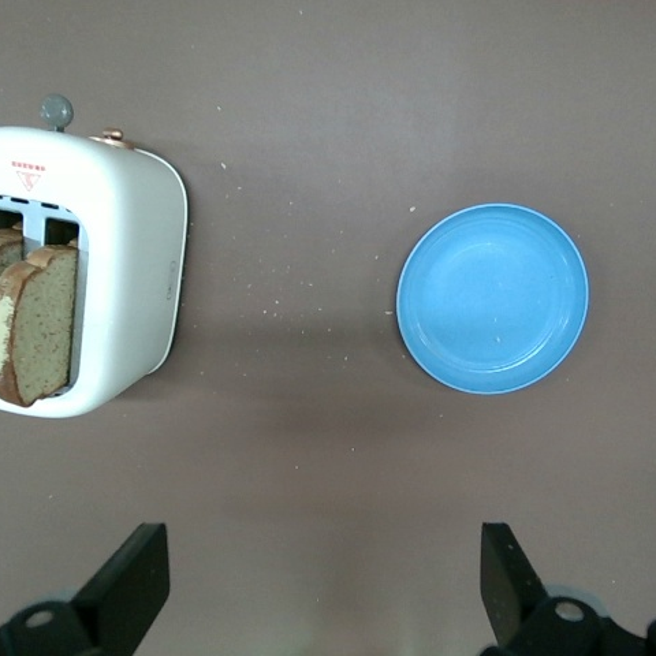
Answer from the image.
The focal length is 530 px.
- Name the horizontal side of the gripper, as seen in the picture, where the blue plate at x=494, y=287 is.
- Right
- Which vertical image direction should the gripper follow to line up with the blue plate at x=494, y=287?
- Up
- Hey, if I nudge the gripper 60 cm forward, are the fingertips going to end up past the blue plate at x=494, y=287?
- Yes
